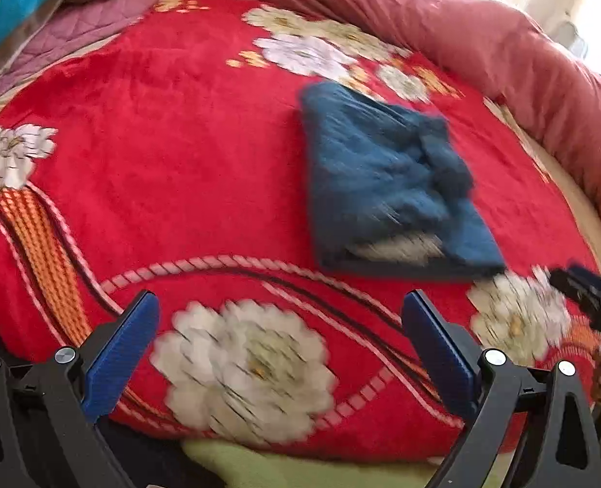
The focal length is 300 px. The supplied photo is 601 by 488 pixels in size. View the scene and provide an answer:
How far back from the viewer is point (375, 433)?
15.7cm

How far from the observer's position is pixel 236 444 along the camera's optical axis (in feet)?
0.460

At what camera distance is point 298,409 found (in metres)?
0.152

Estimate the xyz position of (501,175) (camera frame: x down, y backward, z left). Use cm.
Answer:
(-9.7, -38.0, -31.5)

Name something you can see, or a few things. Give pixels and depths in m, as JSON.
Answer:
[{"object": "blue pants", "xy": [396, 185], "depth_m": 0.195}, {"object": "red blanket", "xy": [163, 146], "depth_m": 0.219}]

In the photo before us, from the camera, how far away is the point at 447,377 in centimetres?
7.8

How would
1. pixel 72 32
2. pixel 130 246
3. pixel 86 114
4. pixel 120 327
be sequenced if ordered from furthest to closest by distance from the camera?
1. pixel 72 32
2. pixel 86 114
3. pixel 130 246
4. pixel 120 327

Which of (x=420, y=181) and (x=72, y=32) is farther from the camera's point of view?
(x=72, y=32)

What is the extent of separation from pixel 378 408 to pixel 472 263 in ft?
0.443

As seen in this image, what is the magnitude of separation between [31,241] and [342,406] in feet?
0.721

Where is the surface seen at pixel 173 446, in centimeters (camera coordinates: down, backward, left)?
(12.3, -13.6, 7.1)

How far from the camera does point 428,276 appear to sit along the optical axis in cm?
21.6

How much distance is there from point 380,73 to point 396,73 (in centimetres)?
4.4

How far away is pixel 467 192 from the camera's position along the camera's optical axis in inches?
8.59

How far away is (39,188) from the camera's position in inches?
5.97

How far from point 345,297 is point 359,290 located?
0.012 m

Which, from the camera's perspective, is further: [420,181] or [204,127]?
[204,127]

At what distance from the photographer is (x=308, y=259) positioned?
19.9 centimetres
